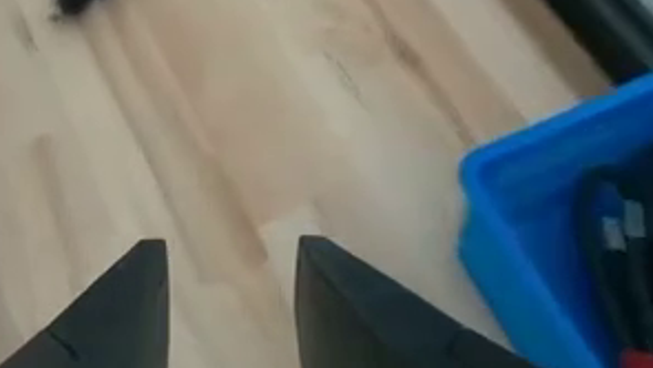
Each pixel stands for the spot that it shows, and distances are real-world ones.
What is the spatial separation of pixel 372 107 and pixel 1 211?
0.149 meters

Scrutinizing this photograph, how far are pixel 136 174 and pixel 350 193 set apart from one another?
0.080m

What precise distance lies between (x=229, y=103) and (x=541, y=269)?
126mm

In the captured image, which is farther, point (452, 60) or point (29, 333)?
point (452, 60)

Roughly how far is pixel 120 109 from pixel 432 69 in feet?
0.413

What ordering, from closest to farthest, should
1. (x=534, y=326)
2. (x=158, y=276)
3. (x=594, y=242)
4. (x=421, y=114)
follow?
(x=158, y=276)
(x=534, y=326)
(x=594, y=242)
(x=421, y=114)

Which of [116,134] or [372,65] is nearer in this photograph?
[116,134]

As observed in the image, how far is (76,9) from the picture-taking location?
0.283 meters

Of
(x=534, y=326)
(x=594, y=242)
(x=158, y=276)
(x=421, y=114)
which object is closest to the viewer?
(x=158, y=276)

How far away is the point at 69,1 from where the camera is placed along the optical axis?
0.280 m

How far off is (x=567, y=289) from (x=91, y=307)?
0.221 meters

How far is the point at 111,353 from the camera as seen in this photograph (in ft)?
0.215

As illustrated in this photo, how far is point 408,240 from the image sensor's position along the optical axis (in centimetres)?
27.2

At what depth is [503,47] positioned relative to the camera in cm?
31.0

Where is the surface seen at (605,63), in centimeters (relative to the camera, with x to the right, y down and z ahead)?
(10.7, -4.8, 30.8)

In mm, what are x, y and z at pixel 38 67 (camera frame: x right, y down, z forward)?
(-116, -47, 274)

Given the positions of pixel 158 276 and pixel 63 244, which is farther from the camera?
pixel 63 244

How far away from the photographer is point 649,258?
0.251 m

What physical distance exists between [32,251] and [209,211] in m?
0.066

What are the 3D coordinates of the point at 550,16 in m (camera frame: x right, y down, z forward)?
(0.090, -0.070, 0.319)

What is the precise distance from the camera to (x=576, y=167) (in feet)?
0.856

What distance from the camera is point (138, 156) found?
267mm

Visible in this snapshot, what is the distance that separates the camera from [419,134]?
0.948 ft
